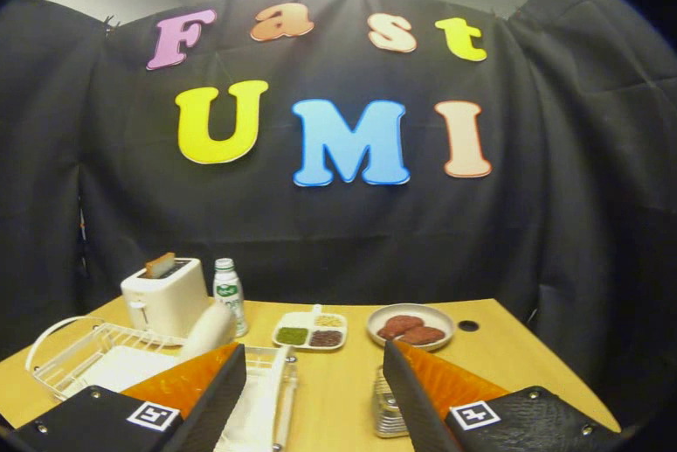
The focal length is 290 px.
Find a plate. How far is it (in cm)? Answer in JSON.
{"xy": [296, 320], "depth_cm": 60.7}
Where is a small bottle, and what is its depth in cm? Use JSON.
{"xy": [226, 281], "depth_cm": 53.0}
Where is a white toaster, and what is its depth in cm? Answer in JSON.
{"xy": [168, 300], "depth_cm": 47.9}
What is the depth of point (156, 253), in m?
0.850
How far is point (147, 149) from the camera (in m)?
0.816
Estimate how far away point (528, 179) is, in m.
0.817
